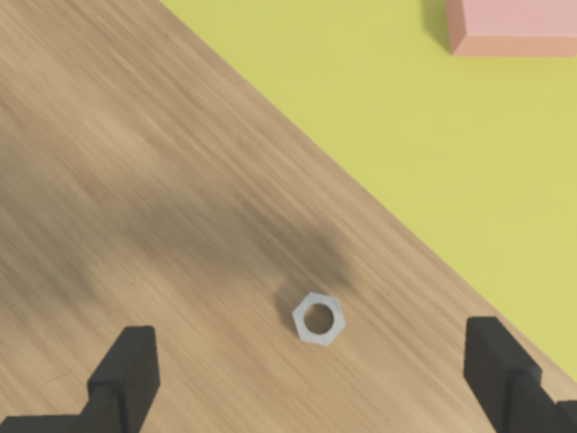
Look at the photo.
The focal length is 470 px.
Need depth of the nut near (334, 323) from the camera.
0.192 m.
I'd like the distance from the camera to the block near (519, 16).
0.215 m.
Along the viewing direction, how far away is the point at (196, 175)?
0.213 m.
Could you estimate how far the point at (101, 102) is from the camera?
0.218 m.
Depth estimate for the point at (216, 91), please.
0.222 m.
